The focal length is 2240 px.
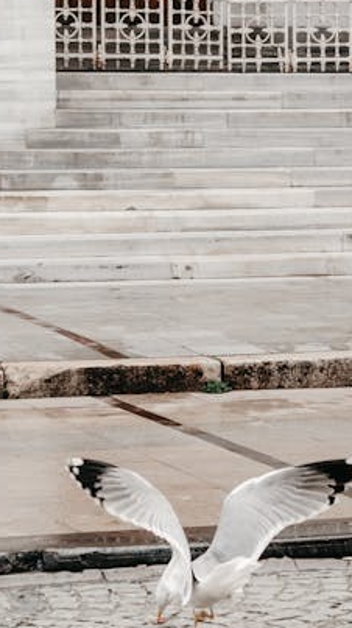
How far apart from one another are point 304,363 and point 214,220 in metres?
4.69

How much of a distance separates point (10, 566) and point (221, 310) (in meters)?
5.71

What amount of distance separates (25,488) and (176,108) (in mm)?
9150

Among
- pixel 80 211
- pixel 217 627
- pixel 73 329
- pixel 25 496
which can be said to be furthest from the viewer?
pixel 80 211

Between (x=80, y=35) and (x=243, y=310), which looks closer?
(x=243, y=310)

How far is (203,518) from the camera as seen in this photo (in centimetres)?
720

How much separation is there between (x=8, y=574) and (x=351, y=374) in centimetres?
393

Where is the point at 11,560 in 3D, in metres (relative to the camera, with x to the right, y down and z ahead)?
(-0.50, 0.74, 6.76)

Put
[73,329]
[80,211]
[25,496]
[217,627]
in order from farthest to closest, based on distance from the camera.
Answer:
[80,211] > [73,329] > [25,496] > [217,627]

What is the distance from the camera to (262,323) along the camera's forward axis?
11735mm

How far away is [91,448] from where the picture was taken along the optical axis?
874cm

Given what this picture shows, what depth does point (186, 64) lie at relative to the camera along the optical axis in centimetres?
1873

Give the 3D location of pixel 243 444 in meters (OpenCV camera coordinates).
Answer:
(0.27, 0.51, 8.78)

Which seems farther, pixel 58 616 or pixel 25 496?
pixel 25 496

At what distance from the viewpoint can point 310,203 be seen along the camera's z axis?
50.7 feet

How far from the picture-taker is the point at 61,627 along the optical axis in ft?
19.9

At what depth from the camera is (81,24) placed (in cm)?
1726

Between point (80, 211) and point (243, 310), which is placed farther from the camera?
point (80, 211)

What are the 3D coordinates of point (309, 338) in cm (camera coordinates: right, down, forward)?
(66, 12, 1107)

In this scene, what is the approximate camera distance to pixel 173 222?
49.0ft

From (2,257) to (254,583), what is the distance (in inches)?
310

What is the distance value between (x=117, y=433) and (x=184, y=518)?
6.31 feet

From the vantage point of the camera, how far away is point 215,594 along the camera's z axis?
5606 millimetres
